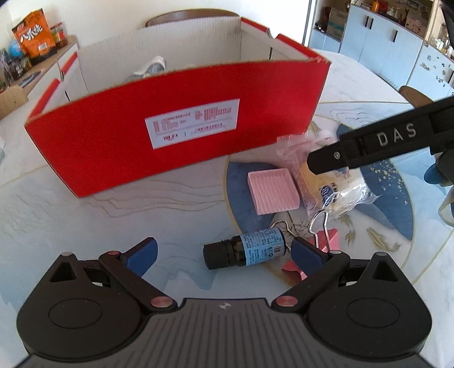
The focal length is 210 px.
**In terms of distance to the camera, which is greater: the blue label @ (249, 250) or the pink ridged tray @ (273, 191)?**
The pink ridged tray.

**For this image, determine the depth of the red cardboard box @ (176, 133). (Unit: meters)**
0.180 meters.

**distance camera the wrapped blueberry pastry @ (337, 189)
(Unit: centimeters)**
16.2 centimeters.

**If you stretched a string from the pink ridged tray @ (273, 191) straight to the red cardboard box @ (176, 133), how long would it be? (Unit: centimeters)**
10.6 centimeters.

